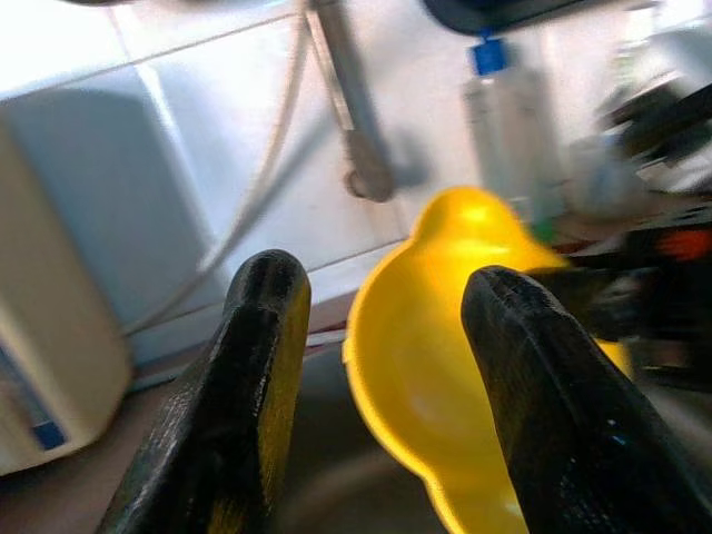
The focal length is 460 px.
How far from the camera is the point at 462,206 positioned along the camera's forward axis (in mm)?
225

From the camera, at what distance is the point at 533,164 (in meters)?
0.432

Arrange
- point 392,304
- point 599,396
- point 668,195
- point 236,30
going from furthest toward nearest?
point 668,195 → point 236,30 → point 392,304 → point 599,396

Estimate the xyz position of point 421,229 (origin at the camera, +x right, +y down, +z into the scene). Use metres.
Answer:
(0.030, -0.019, 0.223)

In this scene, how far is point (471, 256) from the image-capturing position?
22.4 centimetres

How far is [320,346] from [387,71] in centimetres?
27.4

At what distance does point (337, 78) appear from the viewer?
0.414m

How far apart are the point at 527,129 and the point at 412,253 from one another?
27.1 cm

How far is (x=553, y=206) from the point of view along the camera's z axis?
507 millimetres

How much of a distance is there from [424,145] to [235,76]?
197mm

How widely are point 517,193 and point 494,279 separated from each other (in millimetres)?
366

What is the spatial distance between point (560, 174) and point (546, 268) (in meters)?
0.353

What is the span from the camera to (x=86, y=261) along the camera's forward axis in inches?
17.11

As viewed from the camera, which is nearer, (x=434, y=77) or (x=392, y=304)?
(x=392, y=304)

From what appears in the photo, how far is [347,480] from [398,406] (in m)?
0.279

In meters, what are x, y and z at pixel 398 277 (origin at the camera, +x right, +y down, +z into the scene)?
(0.019, 0.005, 0.214)

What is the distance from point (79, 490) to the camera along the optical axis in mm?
302

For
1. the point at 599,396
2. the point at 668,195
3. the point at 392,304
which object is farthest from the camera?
the point at 668,195

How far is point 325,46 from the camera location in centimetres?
41.0

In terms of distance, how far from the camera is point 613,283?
166mm

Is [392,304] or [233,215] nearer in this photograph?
[392,304]

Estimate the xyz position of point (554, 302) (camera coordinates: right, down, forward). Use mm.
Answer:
(36, 6, 82)

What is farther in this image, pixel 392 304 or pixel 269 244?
pixel 269 244
